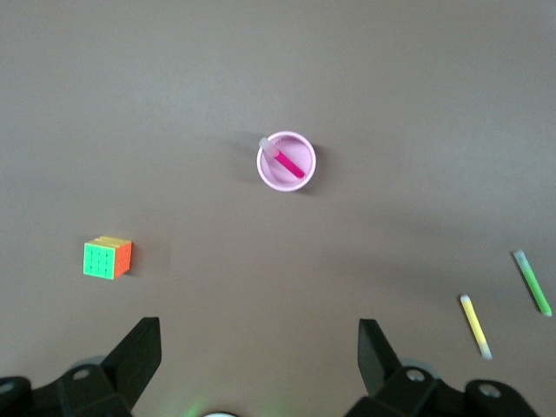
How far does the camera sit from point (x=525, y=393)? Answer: 632 mm.
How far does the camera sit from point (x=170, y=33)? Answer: 582 mm.
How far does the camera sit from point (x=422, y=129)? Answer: 570 mm.
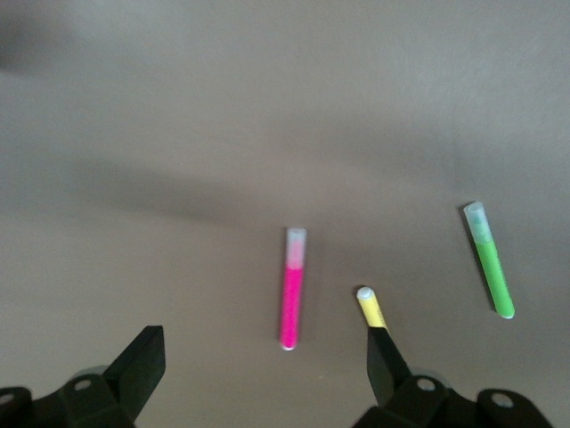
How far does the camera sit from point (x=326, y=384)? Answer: 374 mm.
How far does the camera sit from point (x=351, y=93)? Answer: 258 mm.
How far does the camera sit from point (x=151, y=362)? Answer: 137 mm.
